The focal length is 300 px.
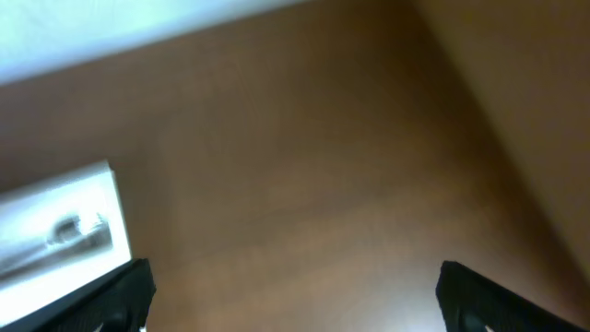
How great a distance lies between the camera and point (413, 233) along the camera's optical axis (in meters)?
0.46

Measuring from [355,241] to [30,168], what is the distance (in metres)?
0.53

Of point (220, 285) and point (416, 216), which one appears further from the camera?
point (416, 216)

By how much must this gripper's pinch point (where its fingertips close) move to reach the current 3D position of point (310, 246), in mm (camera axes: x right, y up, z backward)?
(27, -87, -351)

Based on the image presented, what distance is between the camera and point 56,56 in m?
0.53

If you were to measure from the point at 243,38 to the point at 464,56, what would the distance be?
1.327 feet

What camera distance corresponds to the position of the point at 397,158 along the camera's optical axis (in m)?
0.49

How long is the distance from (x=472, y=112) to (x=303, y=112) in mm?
297

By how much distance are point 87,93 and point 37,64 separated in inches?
4.19

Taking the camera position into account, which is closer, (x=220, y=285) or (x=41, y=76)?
(x=220, y=285)

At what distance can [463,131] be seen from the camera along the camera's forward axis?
0.51 meters

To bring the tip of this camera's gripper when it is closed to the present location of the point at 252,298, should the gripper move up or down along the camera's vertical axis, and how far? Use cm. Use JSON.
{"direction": "down", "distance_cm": 15.5}

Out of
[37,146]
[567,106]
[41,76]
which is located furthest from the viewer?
[41,76]

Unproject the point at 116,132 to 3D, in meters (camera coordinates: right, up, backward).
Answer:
(-0.295, 0.054, -0.498)

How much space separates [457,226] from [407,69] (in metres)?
0.29

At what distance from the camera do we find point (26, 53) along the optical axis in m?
0.50

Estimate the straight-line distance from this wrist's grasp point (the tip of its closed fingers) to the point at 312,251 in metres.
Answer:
0.36

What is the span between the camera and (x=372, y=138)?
0.50m

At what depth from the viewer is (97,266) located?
16.66 inches

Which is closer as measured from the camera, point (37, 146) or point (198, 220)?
point (198, 220)

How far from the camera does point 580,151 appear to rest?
398 millimetres

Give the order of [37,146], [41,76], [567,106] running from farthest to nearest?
[41,76] > [37,146] > [567,106]

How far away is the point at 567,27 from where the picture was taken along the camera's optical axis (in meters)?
0.36

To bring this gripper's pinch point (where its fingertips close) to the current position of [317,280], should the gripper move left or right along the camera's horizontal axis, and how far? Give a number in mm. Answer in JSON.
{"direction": "right", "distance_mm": 37}

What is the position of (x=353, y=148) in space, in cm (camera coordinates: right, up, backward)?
(10.1, 2.6, -49.6)

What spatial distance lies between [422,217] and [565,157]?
0.21 meters

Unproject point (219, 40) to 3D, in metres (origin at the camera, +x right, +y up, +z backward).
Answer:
(-0.136, 0.234, -0.560)
